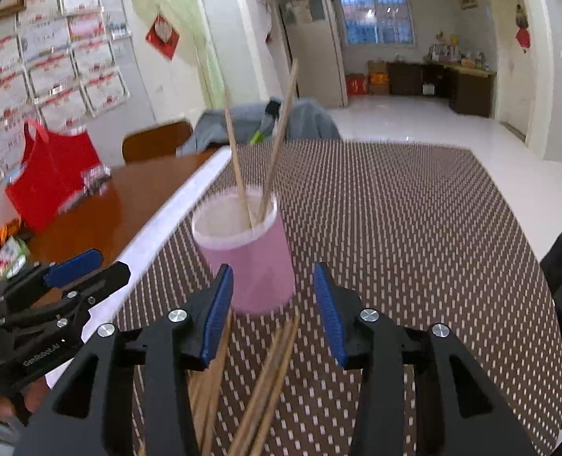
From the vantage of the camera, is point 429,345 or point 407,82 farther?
point 407,82

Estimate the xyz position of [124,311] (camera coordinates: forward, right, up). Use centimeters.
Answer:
(26.7, -20.4, -11.5)

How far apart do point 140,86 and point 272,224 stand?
150.3 centimetres

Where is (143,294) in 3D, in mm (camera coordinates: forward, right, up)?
(288, -183, -93)

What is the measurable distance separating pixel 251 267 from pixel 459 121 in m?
3.100

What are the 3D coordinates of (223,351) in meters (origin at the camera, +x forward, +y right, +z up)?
(0.219, -0.055, -0.123)

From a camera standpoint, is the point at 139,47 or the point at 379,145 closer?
the point at 379,145

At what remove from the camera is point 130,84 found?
3.421 feet

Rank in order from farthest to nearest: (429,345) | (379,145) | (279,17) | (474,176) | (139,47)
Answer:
(279,17)
(139,47)
(379,145)
(474,176)
(429,345)

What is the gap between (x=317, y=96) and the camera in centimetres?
298.5

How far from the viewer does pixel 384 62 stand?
2.853 meters

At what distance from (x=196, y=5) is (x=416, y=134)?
2348 millimetres

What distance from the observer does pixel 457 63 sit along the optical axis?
85.17 inches

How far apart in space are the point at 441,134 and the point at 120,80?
2.643 m

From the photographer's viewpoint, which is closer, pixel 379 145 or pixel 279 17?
pixel 379 145

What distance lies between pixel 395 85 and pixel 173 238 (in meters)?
3.831

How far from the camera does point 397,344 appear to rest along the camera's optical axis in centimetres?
6.5

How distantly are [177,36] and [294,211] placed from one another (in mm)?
1960

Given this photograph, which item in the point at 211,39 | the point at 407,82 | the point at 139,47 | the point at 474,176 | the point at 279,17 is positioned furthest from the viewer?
the point at 407,82

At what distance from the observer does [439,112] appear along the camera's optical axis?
7.880 ft

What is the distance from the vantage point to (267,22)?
192.5 centimetres

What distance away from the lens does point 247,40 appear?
5.404ft

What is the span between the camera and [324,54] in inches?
101.18
